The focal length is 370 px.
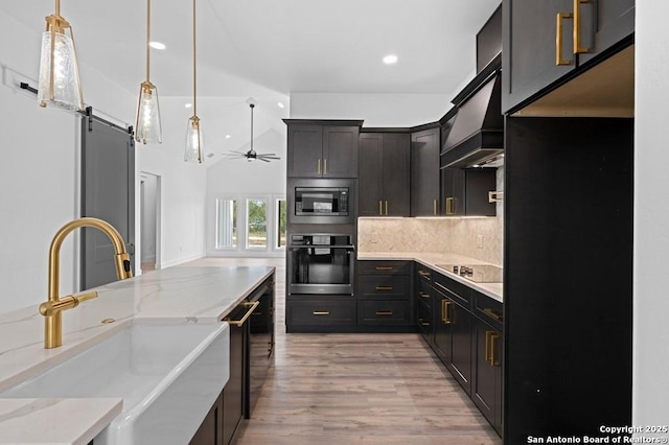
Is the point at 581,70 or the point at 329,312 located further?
the point at 329,312

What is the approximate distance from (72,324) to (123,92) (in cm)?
449

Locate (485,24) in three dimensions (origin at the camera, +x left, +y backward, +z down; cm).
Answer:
(-131, -323, -171)

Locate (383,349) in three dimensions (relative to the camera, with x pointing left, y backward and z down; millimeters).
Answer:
(-505, -3879, 1319)

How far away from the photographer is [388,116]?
508 cm

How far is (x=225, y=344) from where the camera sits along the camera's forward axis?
4.75 ft

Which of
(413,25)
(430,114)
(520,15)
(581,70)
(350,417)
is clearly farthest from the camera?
(430,114)

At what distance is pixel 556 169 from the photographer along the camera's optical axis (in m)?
1.71

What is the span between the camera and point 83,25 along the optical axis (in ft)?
11.3

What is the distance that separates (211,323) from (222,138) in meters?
9.55

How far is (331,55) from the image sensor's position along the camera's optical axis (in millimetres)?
3895

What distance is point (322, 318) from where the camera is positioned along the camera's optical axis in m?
4.43

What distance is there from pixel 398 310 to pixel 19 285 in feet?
12.2

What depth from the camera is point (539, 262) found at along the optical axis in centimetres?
172

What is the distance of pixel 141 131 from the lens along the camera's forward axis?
2.00 metres

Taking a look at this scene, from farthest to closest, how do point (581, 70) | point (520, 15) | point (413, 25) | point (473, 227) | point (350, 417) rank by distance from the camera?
point (473, 227) > point (413, 25) > point (350, 417) > point (520, 15) > point (581, 70)

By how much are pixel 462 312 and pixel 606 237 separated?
1.31 meters

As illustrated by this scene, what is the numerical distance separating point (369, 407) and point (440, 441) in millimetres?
552

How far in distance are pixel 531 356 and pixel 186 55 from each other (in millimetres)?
4255

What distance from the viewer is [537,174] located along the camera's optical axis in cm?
172

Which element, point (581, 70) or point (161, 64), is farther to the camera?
point (161, 64)

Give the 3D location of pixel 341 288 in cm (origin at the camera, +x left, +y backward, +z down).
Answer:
(-8, -443, 79)

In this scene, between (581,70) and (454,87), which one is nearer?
(581,70)
